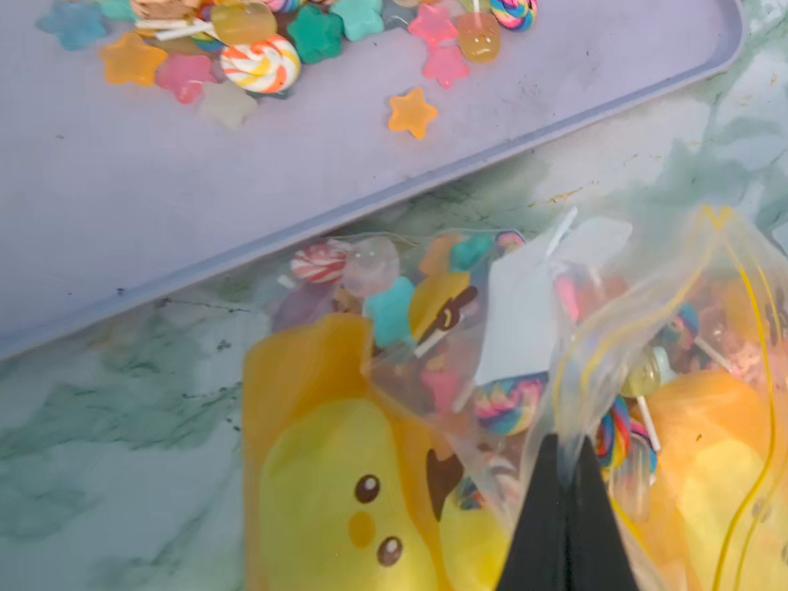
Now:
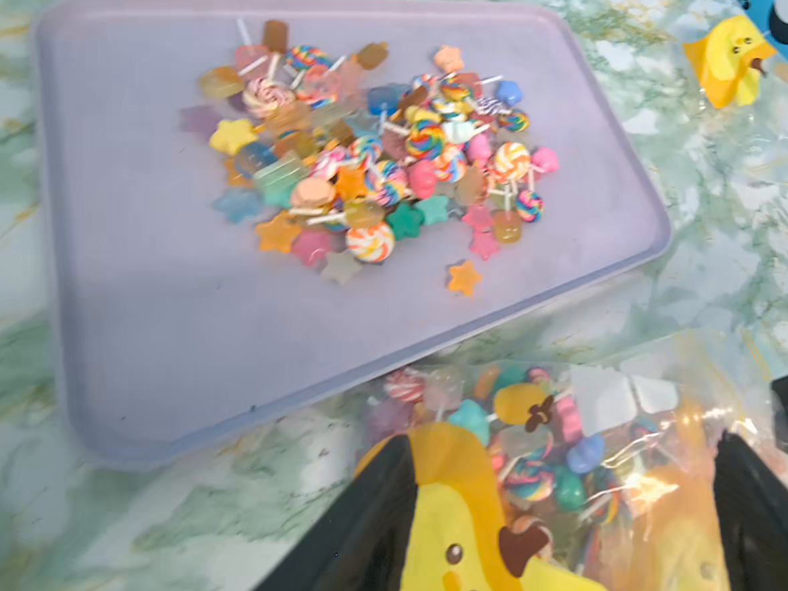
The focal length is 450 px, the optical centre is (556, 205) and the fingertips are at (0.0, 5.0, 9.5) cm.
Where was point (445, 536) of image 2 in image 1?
[349, 468]
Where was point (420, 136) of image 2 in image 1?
out of view
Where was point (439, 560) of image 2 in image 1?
[344, 498]
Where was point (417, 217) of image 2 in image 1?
[332, 26]
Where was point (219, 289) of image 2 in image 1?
[55, 137]
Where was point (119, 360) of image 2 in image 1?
out of view
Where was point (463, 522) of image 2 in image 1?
[380, 447]
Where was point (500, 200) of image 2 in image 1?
out of view
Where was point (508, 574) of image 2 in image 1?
[433, 516]
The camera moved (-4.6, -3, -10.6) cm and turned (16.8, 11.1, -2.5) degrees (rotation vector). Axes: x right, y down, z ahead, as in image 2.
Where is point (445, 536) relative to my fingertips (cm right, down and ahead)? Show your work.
In image 1: (349, 468)
Lens distortion: small
Without the rotation = (349, 468) rotated by (-16.8, -11.1, 2.5) degrees = (125, 737)
Shift in x = 125 − 445 = -320 px
Pixels from centre = 125 − 556 = -431 px
Depth = (focal length × move right − pixels from centre × move ahead) ÷ shift = (450 × (-4.6) − (-431) × (-10.6)) ÷ (-320) = (-2070 − 4568.6) ÷ (-320) = -6638.6 ÷ (-320) = 20.7 cm
Right of the camera ≈ -5.1 cm
Down from the camera ≈ 14.3 cm
From the fingertips = (right, down, depth) − fingertips = (-5.1, 14.3, 20.7) − (0.0, 5.0, 9.5) = (-5.1, 9.3, 11.2) cm
Between the fingers? no
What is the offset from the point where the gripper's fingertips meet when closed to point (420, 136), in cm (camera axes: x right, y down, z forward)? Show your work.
In image 1: out of view, so can't triangulate
Depth by eye ≈ 30.1 cm
Right of the camera ≈ -9.1 cm
Down from the camera ≈ -4.3 cm
From the fingertips = (right, down, depth) − fingertips = (-9.1, -4.3, 30.1) − (0.0, 5.0, 9.5) = (-9.1, -9.3, 20.6) cm
Between the fingers? no
